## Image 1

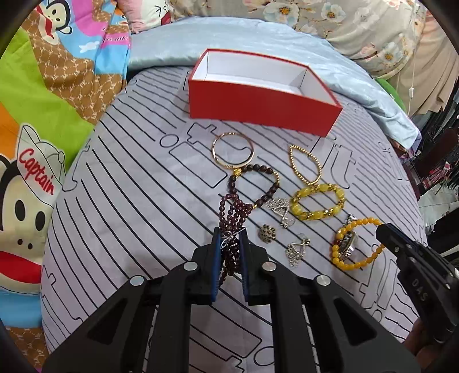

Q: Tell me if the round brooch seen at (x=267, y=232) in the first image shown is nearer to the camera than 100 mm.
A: No.
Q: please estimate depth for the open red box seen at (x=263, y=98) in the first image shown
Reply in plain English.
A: The open red box seen at (x=263, y=98) in the first image shown sits about 215 mm away.
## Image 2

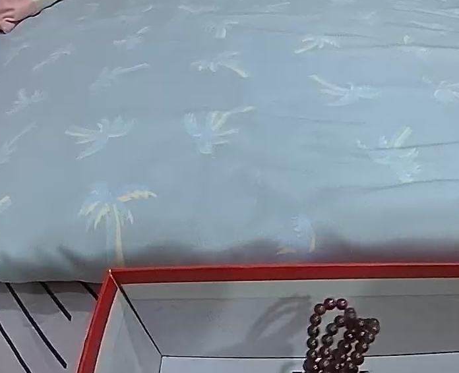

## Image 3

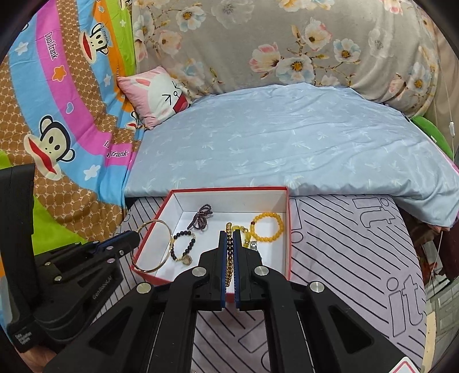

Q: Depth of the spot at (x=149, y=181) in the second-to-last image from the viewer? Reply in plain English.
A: That's 215 mm.
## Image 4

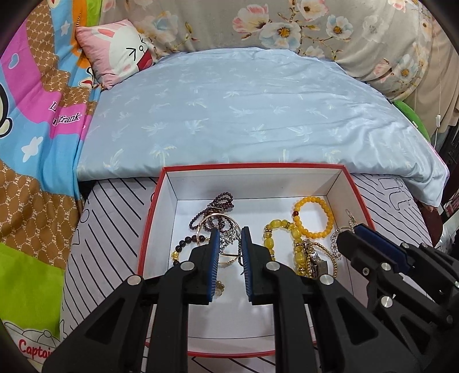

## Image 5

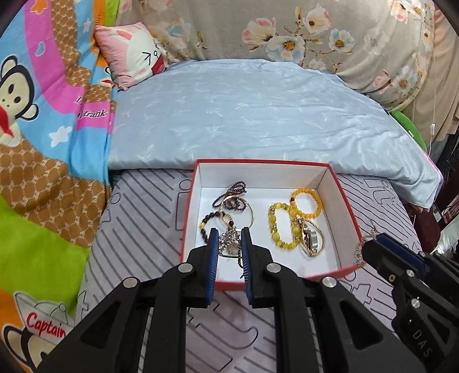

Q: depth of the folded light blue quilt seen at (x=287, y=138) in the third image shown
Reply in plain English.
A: Roughly 471 mm from the viewpoint.
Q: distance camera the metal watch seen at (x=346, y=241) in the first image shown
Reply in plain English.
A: The camera is 164 mm from the metal watch seen at (x=346, y=241) in the first image shown.
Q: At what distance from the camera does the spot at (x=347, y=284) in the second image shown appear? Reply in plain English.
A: Looks like 131 mm.
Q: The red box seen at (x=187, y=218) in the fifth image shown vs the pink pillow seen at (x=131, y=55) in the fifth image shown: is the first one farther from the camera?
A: No.
